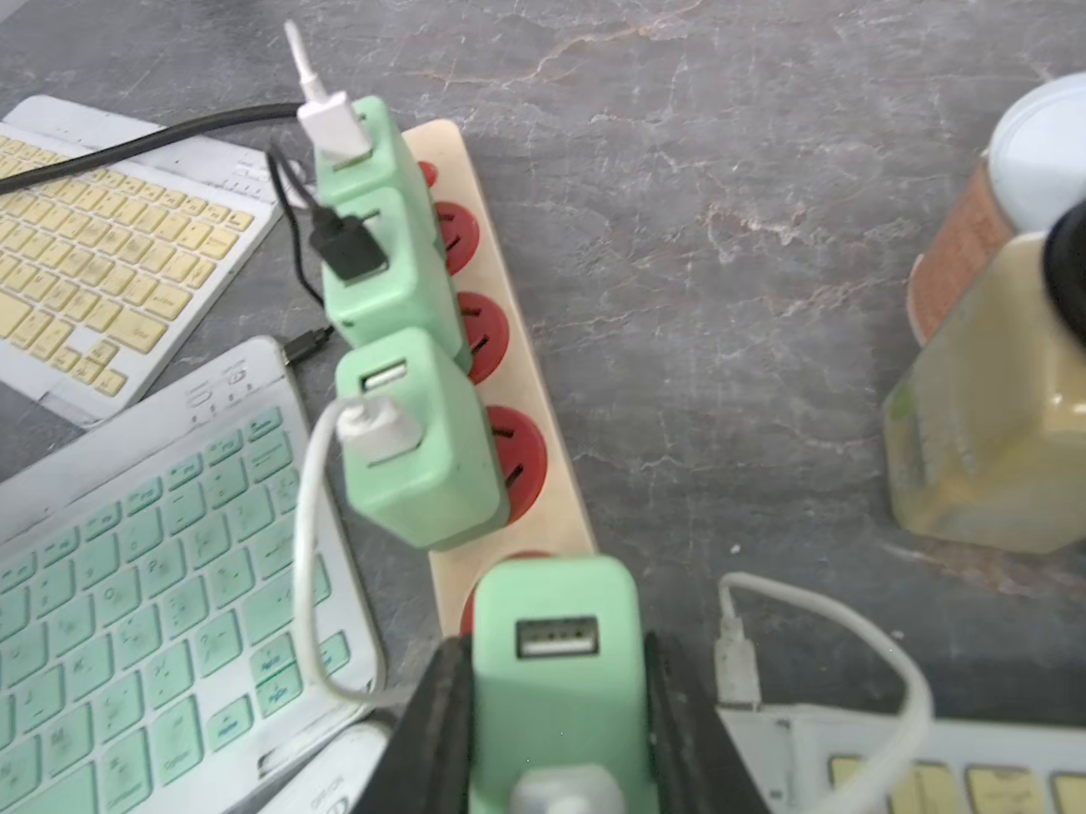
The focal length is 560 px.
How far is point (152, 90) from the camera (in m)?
0.36
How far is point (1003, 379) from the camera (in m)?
0.11
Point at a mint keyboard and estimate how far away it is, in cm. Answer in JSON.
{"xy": [57, 694], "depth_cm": 18.4}
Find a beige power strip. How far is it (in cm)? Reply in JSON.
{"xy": [551, 531], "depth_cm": 15.8}
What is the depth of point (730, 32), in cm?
28.9
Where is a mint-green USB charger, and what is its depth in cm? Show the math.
Pixel: (562, 697)
Endpoints: (473, 702), (645, 702)
Size in the image = 645 - 473 = 172 px
Real size: about 2.5 cm
Distance = focal length * real size / size in the image = 560 * 2.5 / 172 = 8.1 cm
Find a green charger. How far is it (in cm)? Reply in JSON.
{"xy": [396, 299], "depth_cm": 14.2}
